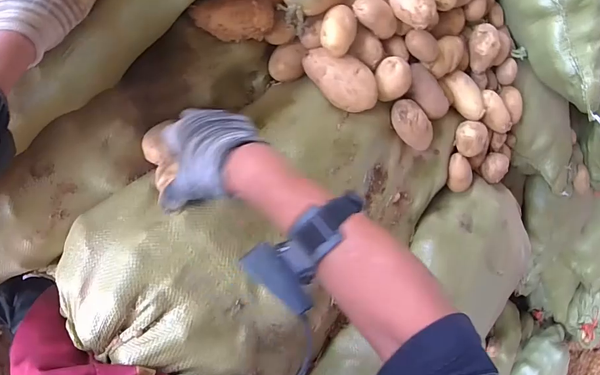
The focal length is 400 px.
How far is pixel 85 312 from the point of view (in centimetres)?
39.1

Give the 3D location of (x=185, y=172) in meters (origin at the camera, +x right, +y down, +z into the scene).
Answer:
(-0.107, -0.014, 0.369)

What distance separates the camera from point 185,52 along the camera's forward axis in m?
0.469

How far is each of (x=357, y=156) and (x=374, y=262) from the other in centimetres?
26.8

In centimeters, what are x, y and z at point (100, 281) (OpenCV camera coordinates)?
(-21.1, 10.7, 39.3)

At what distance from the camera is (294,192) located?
0.319m

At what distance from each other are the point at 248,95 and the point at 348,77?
5.97 inches

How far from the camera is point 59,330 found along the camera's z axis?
44.5 centimetres

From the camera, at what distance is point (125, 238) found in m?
0.409

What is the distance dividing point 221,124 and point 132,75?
0.500ft

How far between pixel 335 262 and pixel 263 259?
6.1 cm

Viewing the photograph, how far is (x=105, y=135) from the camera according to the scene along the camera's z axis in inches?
17.39

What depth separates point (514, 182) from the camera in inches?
37.03

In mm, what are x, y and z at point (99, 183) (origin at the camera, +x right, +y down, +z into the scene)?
(-248, -3, 459)

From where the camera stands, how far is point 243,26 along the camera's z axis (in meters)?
0.462

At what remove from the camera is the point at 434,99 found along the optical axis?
0.592m

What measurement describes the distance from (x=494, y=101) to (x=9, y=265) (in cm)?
82.3

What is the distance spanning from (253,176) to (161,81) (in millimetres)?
222
